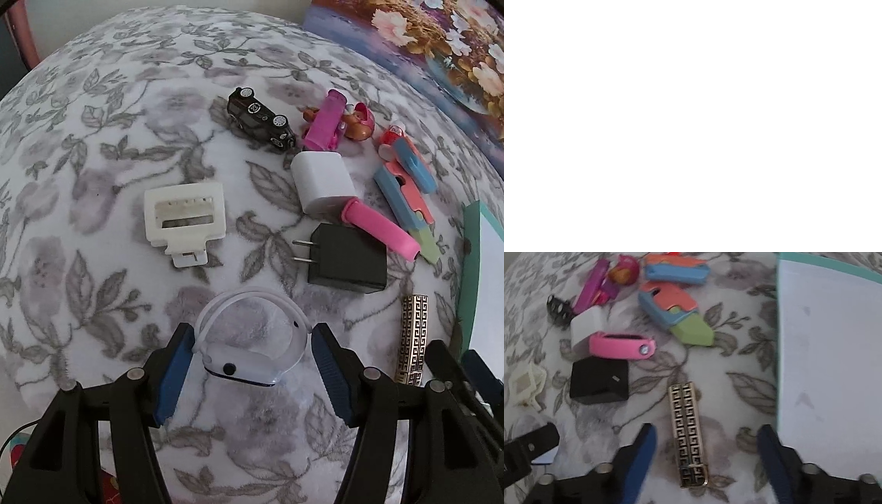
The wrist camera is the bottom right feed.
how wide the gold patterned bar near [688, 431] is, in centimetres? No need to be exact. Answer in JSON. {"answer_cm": 2}
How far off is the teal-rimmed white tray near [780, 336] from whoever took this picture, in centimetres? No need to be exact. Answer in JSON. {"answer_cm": 15}
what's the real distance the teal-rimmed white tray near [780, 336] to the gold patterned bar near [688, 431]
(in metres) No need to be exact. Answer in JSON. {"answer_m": 0.10}
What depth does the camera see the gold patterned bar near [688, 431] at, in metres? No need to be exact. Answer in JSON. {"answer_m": 0.15}
